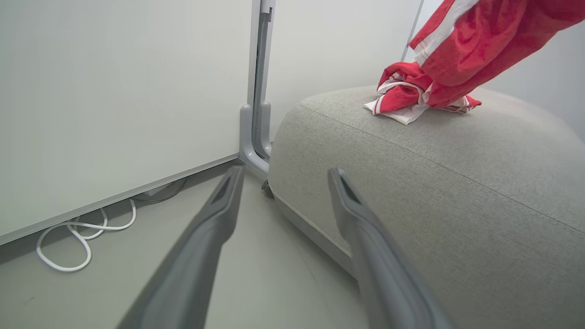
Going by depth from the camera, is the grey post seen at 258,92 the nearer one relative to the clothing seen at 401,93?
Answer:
No
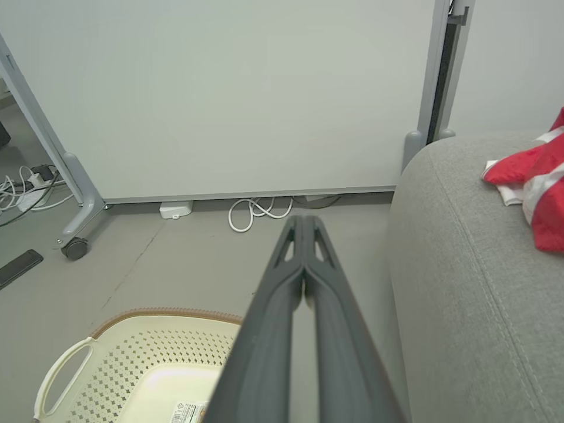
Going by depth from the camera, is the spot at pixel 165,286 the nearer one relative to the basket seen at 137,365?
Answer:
No
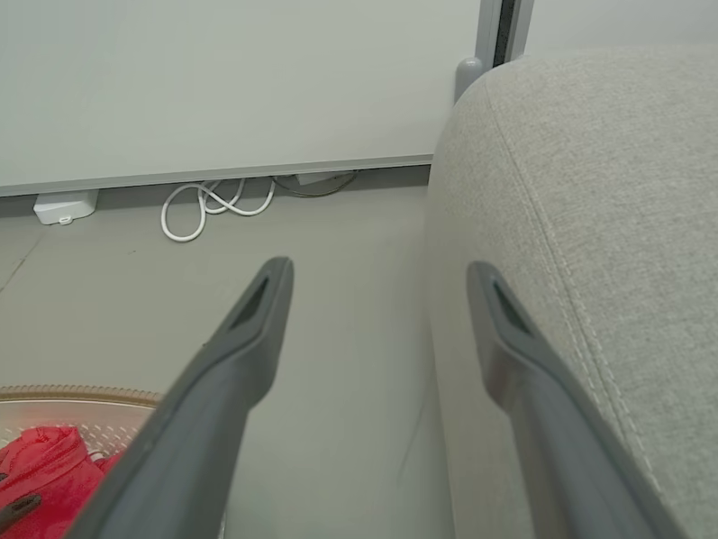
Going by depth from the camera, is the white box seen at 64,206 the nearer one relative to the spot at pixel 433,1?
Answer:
No
